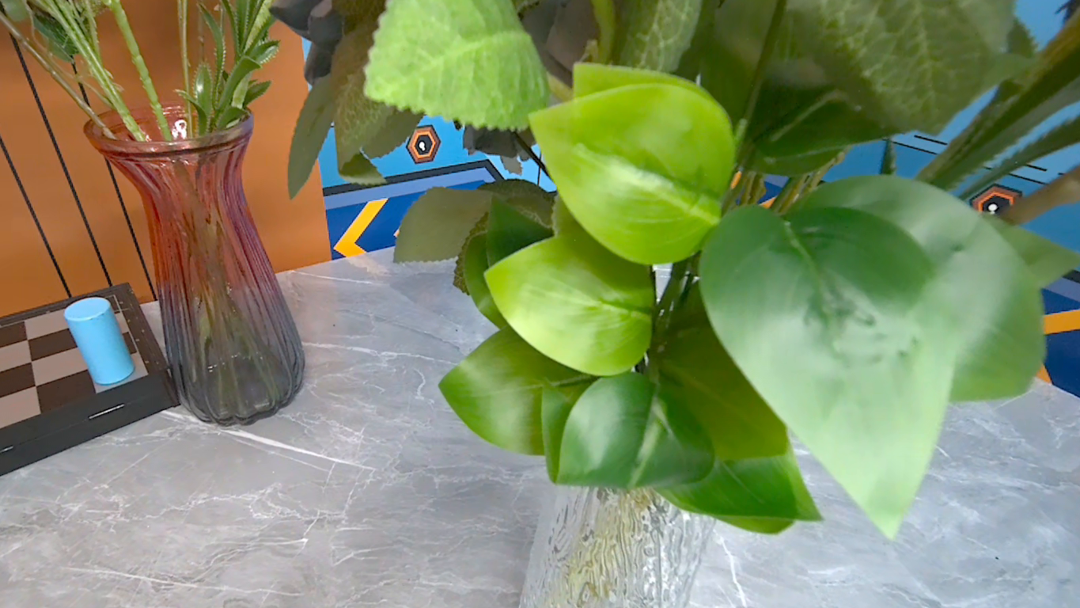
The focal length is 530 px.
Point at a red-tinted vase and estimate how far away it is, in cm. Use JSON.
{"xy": [227, 321], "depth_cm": 39.9}
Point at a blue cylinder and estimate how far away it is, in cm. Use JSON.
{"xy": [90, 315], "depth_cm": 38.5}
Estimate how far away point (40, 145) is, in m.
0.49
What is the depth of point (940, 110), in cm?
9.5
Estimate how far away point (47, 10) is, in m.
0.32
